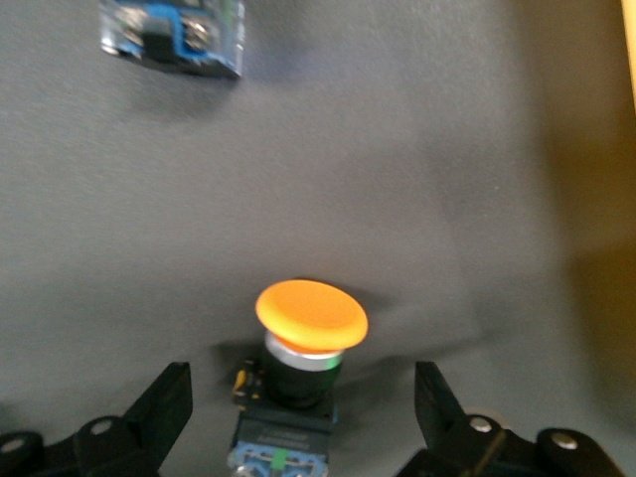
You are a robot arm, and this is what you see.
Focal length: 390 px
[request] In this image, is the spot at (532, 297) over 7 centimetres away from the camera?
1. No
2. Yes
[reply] 2
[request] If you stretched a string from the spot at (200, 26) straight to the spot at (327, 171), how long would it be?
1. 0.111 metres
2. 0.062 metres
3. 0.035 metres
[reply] 2
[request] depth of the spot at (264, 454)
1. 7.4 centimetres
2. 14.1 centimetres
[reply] 2
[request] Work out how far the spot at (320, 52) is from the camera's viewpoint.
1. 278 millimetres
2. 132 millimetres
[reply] 2
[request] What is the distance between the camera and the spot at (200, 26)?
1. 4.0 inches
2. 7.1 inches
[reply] 1
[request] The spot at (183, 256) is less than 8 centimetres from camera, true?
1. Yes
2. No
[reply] 2
